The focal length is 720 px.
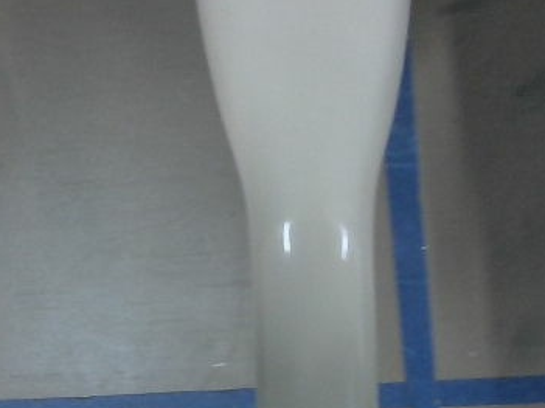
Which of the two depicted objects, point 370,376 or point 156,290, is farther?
point 156,290

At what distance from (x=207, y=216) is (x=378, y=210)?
54mm

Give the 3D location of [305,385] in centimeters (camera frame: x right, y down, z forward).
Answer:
(0.6, 3.2, 12.4)

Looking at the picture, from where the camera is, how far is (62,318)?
9.67 inches

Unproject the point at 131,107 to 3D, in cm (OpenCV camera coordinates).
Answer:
(-4.4, -3.0, 22.6)

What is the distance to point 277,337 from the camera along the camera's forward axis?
0.126 metres

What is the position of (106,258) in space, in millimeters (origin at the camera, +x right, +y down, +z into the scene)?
(-55, 18, 238)

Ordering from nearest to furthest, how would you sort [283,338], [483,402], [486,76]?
1. [283,338]
2. [486,76]
3. [483,402]

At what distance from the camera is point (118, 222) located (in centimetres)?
23.5

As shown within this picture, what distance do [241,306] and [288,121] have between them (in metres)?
0.121

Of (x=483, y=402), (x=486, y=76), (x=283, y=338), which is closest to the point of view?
(x=283, y=338)

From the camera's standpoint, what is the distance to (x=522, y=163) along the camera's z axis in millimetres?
215

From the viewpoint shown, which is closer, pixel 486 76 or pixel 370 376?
pixel 370 376

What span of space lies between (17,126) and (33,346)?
0.077 meters

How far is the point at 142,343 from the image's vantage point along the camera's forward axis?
0.244 m

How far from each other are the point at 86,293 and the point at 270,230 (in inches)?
5.25

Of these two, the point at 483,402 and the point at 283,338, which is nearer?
the point at 283,338

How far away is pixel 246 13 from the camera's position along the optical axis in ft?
0.417

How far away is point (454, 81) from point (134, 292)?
0.121 metres

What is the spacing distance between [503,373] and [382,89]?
13.6 centimetres

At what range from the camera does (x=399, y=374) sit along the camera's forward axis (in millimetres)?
234

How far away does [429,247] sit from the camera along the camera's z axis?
0.224 metres

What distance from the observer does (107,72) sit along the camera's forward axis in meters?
0.224
